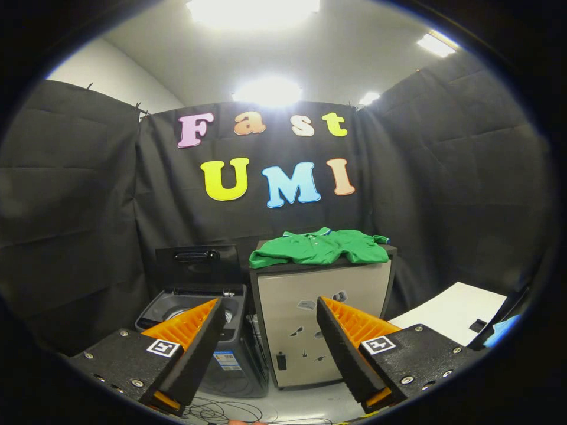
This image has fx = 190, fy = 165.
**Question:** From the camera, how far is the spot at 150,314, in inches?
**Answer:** 18.6 inches

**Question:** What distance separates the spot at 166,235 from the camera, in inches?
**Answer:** 40.2 inches

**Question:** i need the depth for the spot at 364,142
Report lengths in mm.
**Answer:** 1352 millimetres

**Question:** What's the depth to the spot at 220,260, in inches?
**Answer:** 26.7 inches

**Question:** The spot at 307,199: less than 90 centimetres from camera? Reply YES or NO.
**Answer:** NO

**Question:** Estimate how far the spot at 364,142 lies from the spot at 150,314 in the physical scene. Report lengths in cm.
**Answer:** 176.7 centimetres

